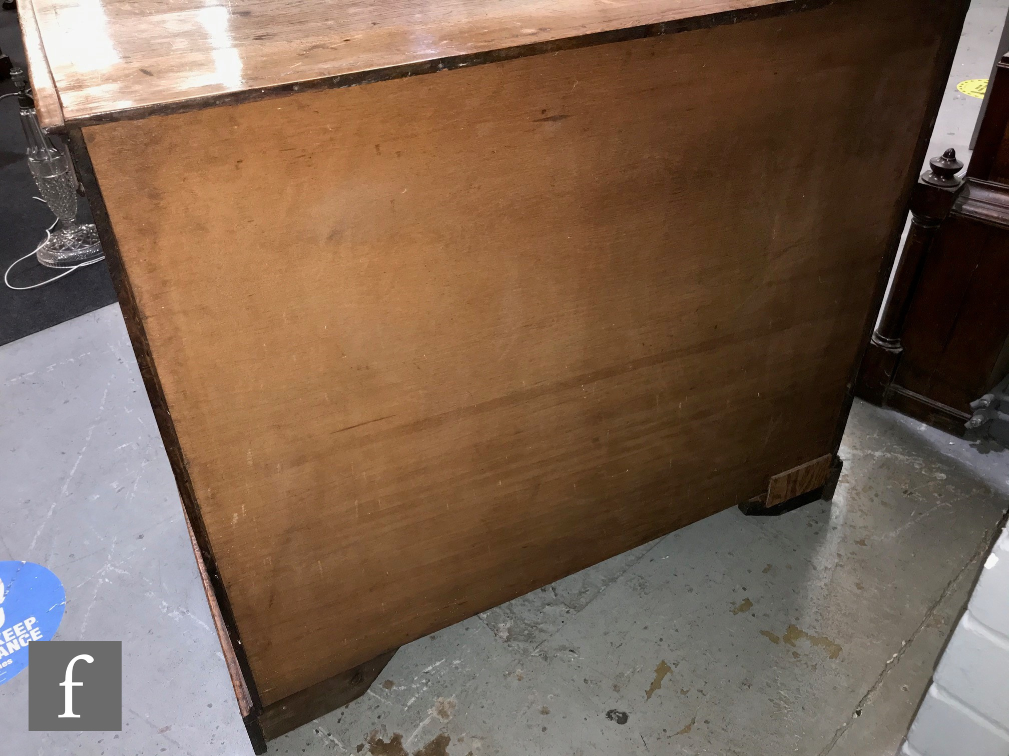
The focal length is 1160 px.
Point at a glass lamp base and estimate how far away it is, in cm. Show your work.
Pixel: (70, 247)
Edges: (35, 256), (97, 239)
Size in the image = √((97 - 35)² + (256 - 239)²) = 64 px
True size ≈ 14.9 cm
Distance from the camera = focal length · true size / size in the image = 1160 · 14.9 / 64 = 270.1 cm
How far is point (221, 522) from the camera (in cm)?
146.7
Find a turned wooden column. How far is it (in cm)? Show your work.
Pixel: (908, 272)
Edges: (866, 399), (951, 149)
Size in the image = √((951 - 866)² + (399 - 149)²) = 264 px
True size ≈ 45.8 cm
Distance from the camera = focal length · true size / size in the image = 1160 · 45.8 / 264 = 201.2 cm
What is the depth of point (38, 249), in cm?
271.6
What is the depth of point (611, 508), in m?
1.754
